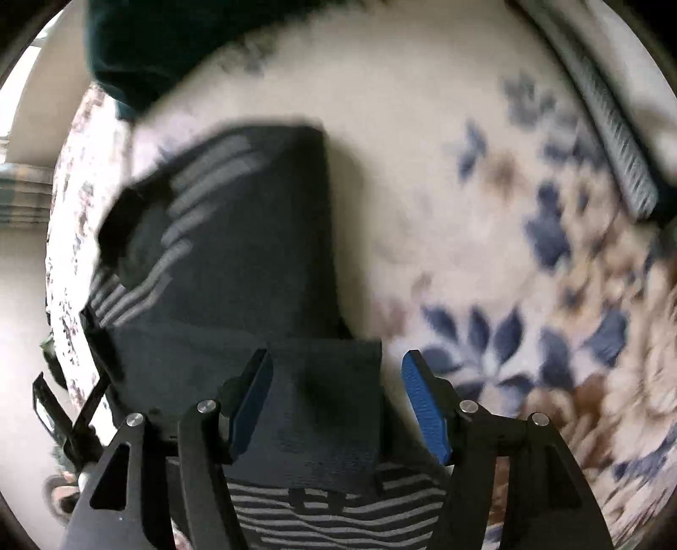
Question: How far is the spot at pixel 517,240 to the garment @ 236,254?
(A) 320 millimeters
(B) 186 millimeters
Answer: B

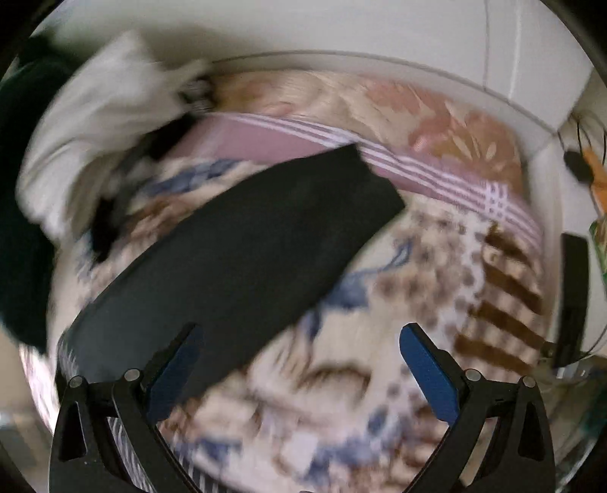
Question: How far is the spot at pixel 475,258 to the spot at pixel 327,186?
(A) 79 millimeters
(B) 349 millimeters
(C) 733 millimeters
(D) 166 millimeters
Answer: D

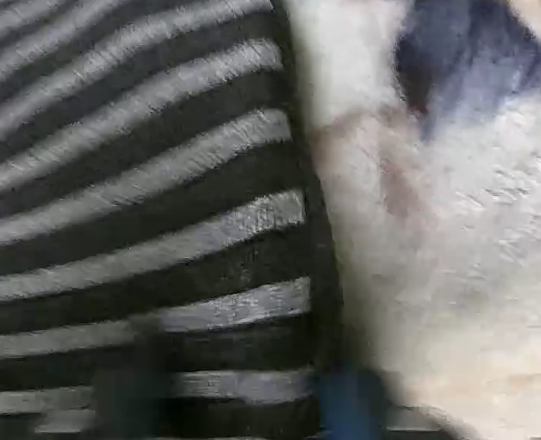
Question: How far is the spot at pixel 198,424 to the spot at pixel 481,340?
(A) 36 millimeters
(B) 21 millimeters
(C) 63 millimeters
Answer: C

